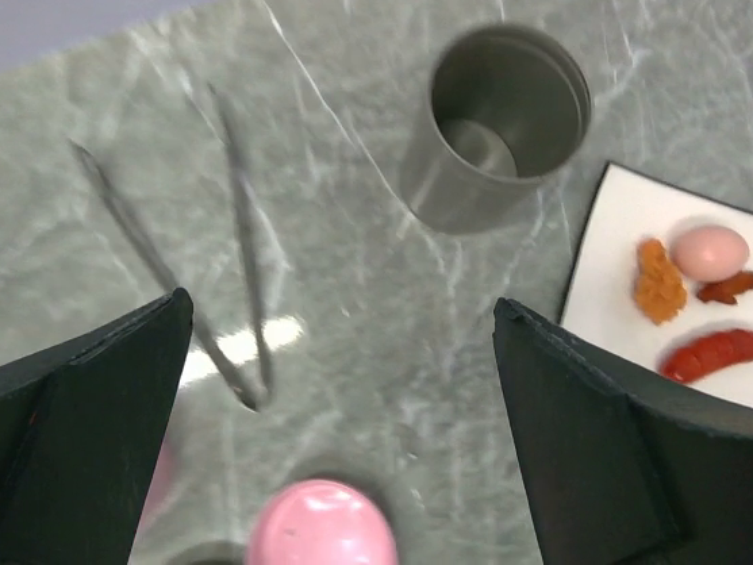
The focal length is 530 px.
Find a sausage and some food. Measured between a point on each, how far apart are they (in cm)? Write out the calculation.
Sausage: at (722, 349), depth: about 42.0 cm
Food: at (659, 291), depth: about 42.3 cm
Gap in the image plane: about 6.9 cm
Depth gap = 42.3 - 42.0 = 0.3 cm
Distance = sqrt(gap in the image plane^2 + depth gap^2) = sqrt(6.9^2 + 0.3^2) = 6.9 cm
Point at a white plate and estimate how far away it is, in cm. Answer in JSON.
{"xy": [636, 207], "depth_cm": 45.6}
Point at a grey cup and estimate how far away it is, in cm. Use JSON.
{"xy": [506, 112], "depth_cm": 41.5}
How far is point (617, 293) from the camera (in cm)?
44.5
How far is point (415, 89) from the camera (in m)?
0.487
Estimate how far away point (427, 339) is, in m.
0.446
